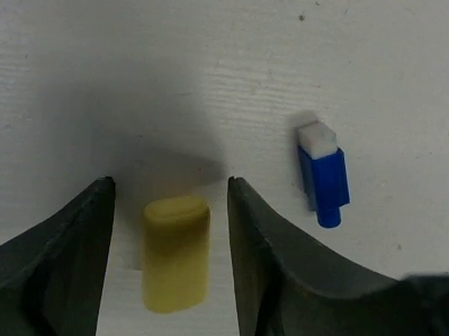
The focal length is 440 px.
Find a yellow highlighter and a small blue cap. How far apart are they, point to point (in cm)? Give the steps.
Yellow highlighter: at (174, 221), depth ≈ 14.4 cm
Small blue cap: at (324, 172), depth ≈ 15.0 cm
Difference in the image plane ≈ 5.3 cm
Depth difference = 15.0 - 14.4 = 0.6 cm
Total distance = sqrt(difference in the image plane^2 + depth difference^2) = sqrt(5.3^2 + 0.6^2) = 5.3 cm
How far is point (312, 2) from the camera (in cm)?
14.0
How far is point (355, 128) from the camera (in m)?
0.160
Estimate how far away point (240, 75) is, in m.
0.144
